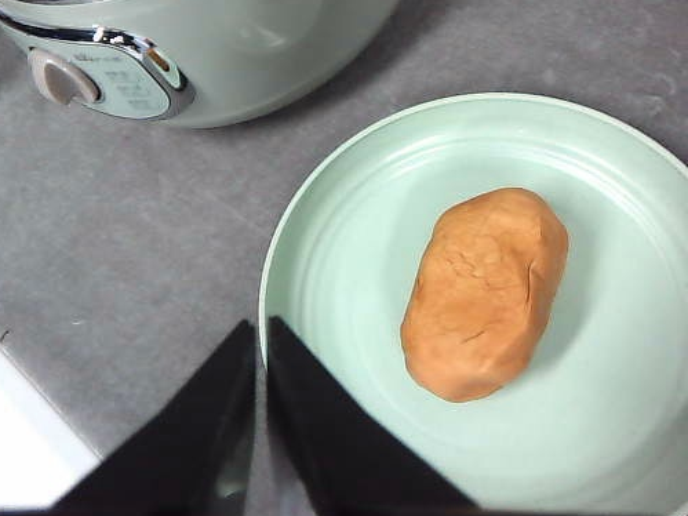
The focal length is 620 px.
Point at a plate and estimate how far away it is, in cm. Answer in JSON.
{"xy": [585, 433], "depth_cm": 25.2}
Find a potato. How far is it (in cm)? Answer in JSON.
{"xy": [492, 261], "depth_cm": 23.7}
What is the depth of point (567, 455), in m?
0.25
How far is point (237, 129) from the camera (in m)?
0.37
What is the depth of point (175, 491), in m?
0.07
